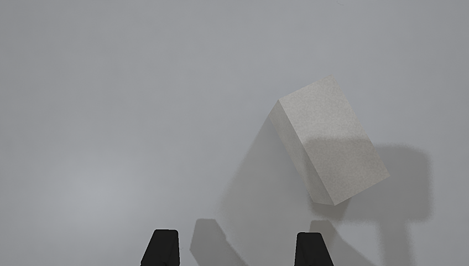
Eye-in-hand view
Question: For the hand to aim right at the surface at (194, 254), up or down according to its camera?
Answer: down

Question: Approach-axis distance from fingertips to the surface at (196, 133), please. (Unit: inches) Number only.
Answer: 2.1

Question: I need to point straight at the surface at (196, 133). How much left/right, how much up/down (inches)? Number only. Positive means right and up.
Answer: (-0.9, +1.3)

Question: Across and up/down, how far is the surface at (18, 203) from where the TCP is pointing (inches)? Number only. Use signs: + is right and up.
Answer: (-4.5, +0.1)

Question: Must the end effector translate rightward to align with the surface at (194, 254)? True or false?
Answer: false

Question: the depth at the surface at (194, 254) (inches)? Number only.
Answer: 6.1

